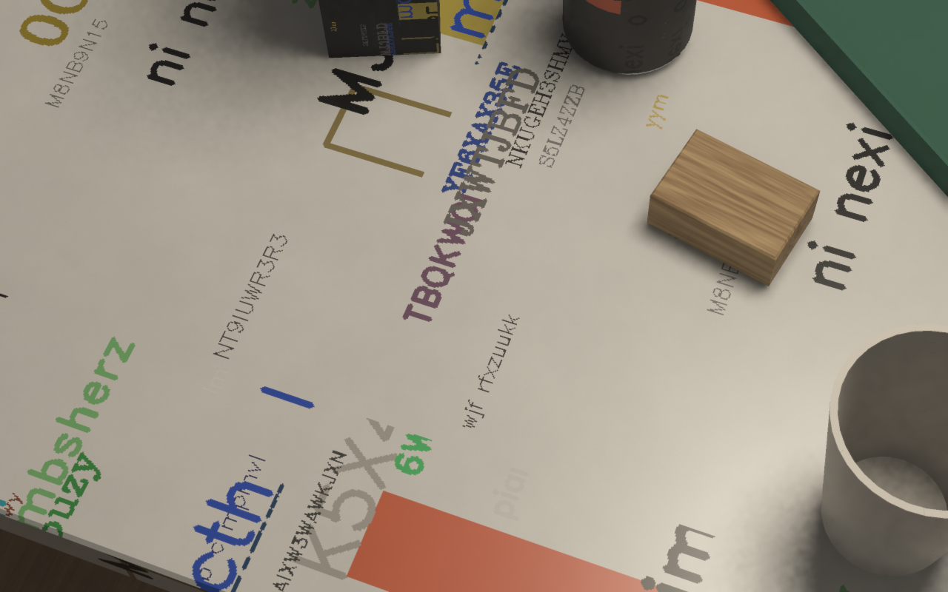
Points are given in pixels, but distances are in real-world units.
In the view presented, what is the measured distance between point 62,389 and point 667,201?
0.955 ft

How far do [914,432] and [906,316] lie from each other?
7.6 cm

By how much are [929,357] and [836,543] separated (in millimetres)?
97

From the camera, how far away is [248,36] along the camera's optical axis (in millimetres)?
851

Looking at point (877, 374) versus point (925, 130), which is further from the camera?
point (925, 130)

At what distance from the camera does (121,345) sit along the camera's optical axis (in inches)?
30.28

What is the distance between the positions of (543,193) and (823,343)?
0.495 ft

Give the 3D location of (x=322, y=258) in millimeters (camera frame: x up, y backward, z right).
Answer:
(18, -788, -72)

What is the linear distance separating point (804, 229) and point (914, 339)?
0.466 ft

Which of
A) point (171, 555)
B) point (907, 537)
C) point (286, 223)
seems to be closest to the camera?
point (907, 537)

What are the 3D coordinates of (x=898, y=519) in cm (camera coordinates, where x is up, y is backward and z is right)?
(-8.5, -62.6, 16.0)

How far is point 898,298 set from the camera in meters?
0.768

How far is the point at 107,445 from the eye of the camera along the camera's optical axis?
0.746 metres

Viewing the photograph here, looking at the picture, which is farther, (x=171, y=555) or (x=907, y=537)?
(x=171, y=555)

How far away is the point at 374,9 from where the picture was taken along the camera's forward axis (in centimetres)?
80.8

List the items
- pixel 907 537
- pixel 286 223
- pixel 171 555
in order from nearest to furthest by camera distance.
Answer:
pixel 907 537
pixel 171 555
pixel 286 223

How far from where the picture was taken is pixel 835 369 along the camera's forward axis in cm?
75.2

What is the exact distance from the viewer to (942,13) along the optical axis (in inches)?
33.07

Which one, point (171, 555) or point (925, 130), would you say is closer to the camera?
point (171, 555)

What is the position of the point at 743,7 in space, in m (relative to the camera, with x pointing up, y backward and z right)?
(0.148, -0.850, 0.138)

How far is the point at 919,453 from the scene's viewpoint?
0.717m

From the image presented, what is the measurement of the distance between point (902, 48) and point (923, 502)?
0.243 meters

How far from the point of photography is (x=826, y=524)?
0.708m
